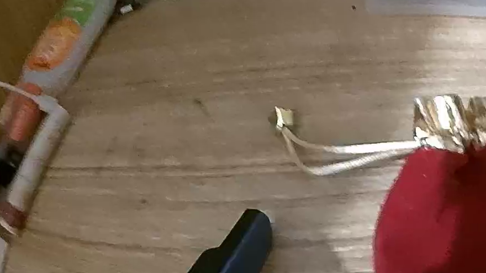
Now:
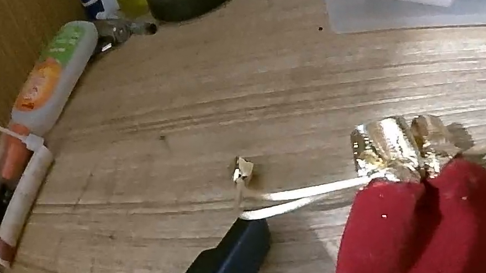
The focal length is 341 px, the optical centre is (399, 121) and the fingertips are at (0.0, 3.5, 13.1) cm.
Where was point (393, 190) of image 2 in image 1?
[439, 157]
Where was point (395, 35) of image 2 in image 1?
[426, 20]
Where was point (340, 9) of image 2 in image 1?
out of view
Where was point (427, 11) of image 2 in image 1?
[456, 1]
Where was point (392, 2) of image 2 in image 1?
out of view
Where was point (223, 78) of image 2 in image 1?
[259, 47]
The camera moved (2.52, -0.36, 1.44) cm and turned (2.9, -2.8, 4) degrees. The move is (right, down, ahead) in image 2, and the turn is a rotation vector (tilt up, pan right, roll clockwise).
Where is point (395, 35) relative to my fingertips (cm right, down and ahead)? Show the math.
Same point in image 1: (426, 20)
Lens distortion: small
Without the rotation = (426, 20) rotated by (-2.9, 2.8, -4) degrees = (436, 36)
Parallax in x = 436 - 395 = 41 px
Pixels from centre = 436 - 399 = 37 px
Depth = (focal length × move right - pixels from centre × move ahead) / parallax = (341 × 2.52 - 37 × 1.44) / 41 = (859.32 - 53.28) / 41 = 806.04 / 41 = 19.7 cm
Right of the camera = (x - centre x) × depth / focal length = (395 - 399) × 19.7 / 341 = -0.2 cm
Down from the camera = (y - centre y) × depth / focal length = (35 - 121) × 19.7 / 341 = -5.0 cm
From the fingertips = (right, down, depth) - fingertips = (-0.2, -5.0, 19.7) - (0.0, 3.5, 13.1) = (-0.2, -8.5, 6.6) cm
Between the fingers? no
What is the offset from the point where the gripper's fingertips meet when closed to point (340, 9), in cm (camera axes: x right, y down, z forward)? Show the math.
Same point in image 1: out of view, so can't triangulate
Estimated depth ≈ 18.5 cm
Right of the camera ≈ -3.3 cm
Down from the camera ≈ -6.4 cm
From the fingertips = (right, down, depth) - fingertips = (-3.3, -6.4, 18.5) - (0.0, 3.5, 13.1) = (-3.3, -9.9, 5.4) cm
Between the fingers? no
